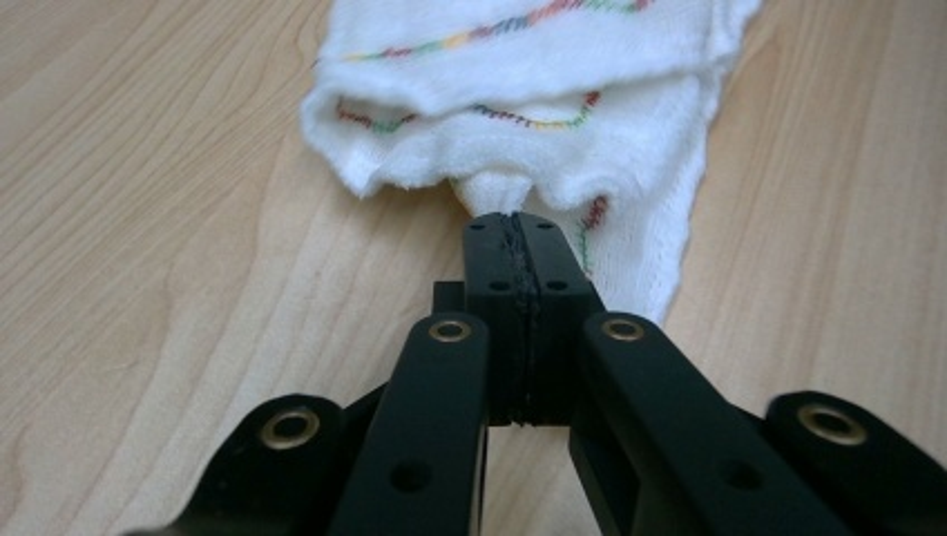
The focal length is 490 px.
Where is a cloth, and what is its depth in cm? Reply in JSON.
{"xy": [537, 101], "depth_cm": 13.0}
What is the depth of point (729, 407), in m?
0.060
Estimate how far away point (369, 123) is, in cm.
13.5
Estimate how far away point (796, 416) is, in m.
0.061
